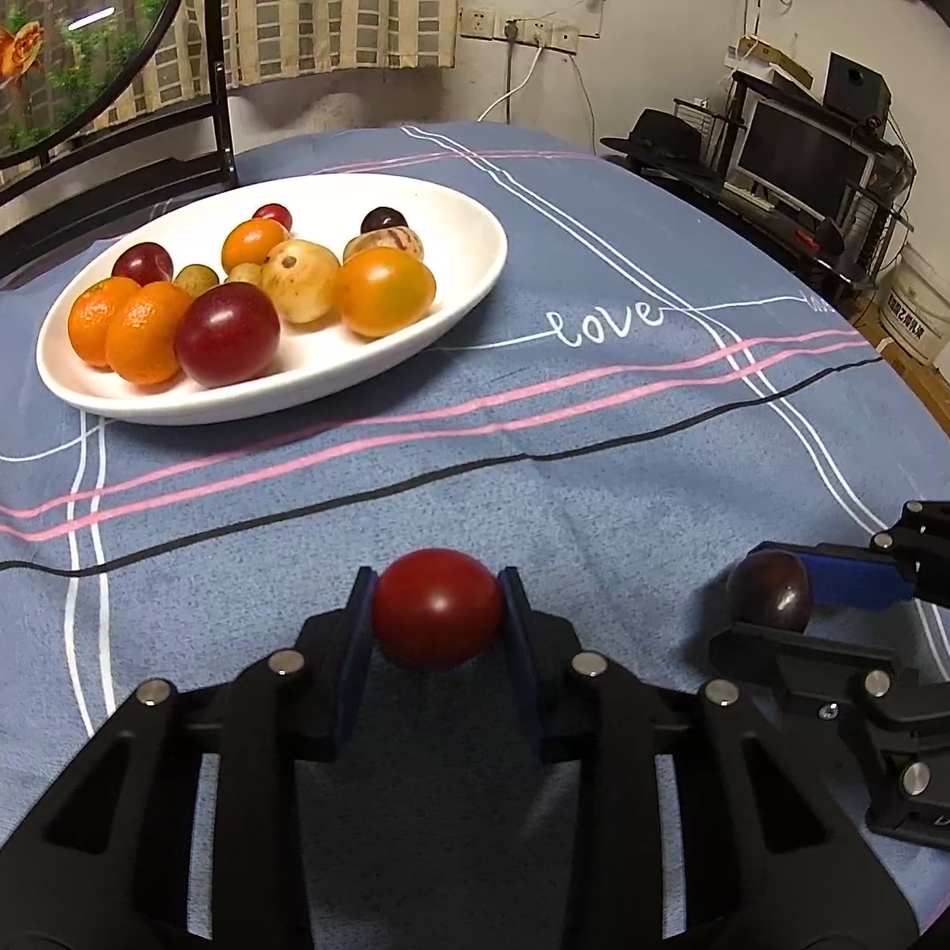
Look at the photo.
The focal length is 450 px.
hey, quick one: if someone slid the red tomato at pixel [437, 608] over to the white oval plate at pixel [465, 245], would it be getting closer to the camera or farther from it?
a) closer b) farther
-> b) farther
Up or down in the image: which way must the red tomato at pixel [437, 608] move to reach the white oval plate at pixel [465, 245]?
a) down b) up
-> b) up
At a 0.58 inches opening, is the red tomato at pixel [437, 608] narrow enough for the gripper fingers?
a) Yes b) No
-> b) No
